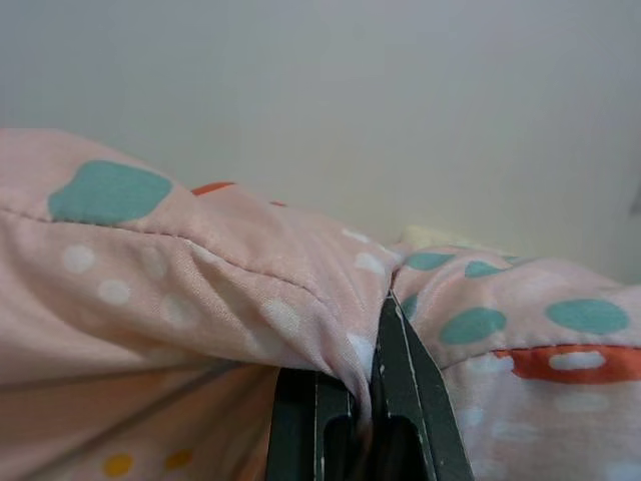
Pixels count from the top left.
[request] What's the depth of the spotted pillow fabric located at (201, 282) in this frame? A rough figure will do.
[reply] approx. 7 cm
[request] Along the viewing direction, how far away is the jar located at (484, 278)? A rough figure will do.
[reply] no jar visible
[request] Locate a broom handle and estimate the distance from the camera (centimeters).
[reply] no broom handle in this image
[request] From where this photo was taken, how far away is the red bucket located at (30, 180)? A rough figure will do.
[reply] can't see any red bucket
